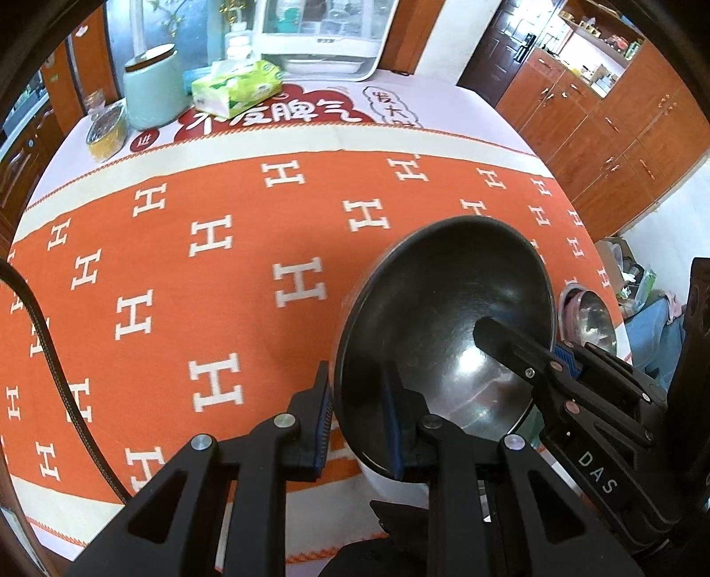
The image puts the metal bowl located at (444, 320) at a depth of 13.2 cm.
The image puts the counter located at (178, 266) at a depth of 23.0 cm.
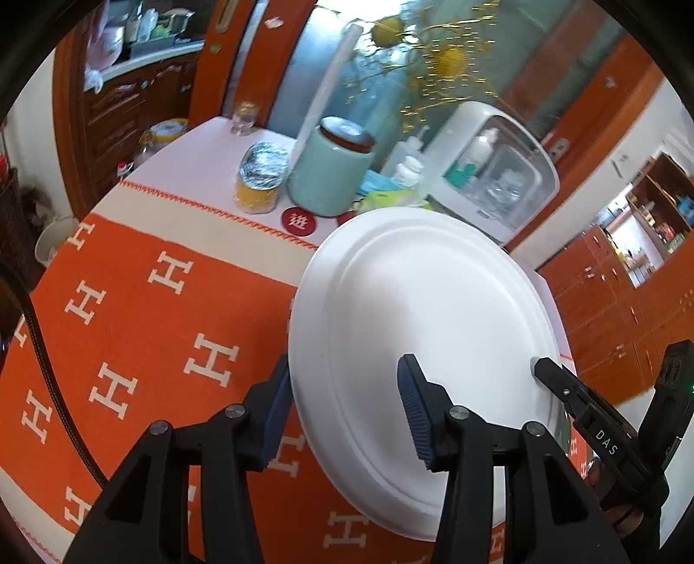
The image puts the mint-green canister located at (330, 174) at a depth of 34.8 cm.
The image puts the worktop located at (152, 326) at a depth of 22.0 cm.
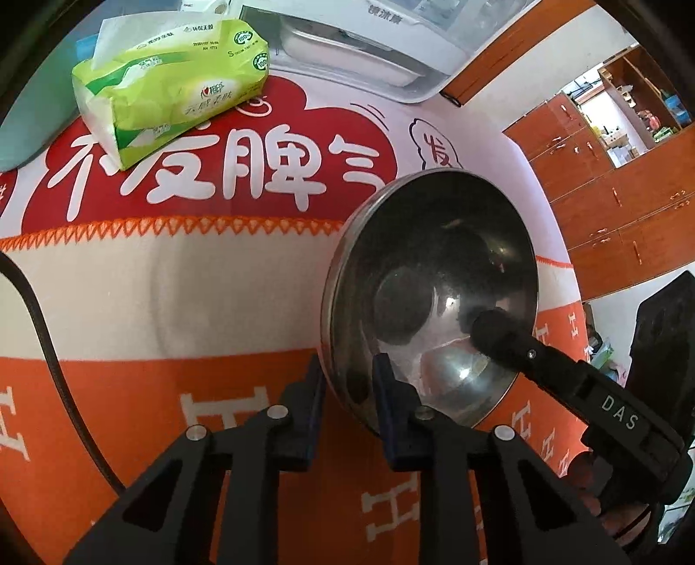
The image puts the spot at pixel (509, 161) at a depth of 39.3 cm.
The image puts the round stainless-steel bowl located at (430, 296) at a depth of 14.3 cm.
